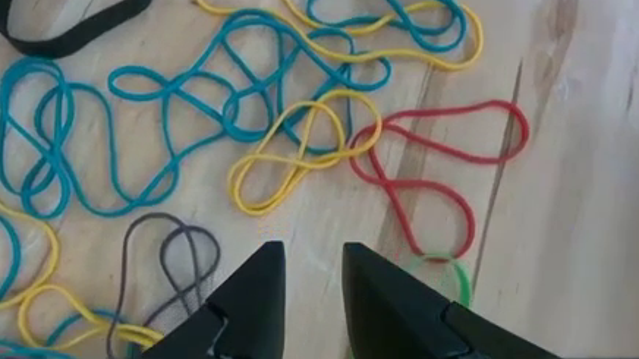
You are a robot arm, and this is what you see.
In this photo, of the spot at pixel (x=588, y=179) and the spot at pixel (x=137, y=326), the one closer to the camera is the spot at pixel (x=137, y=326).
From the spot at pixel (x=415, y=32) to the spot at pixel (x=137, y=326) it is 18.3 cm.
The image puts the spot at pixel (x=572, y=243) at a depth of 22.2 cm.
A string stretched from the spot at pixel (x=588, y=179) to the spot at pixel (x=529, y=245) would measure 4.5 cm.
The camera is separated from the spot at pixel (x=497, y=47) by 24.6 cm.
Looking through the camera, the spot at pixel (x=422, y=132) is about 22.8 cm away.
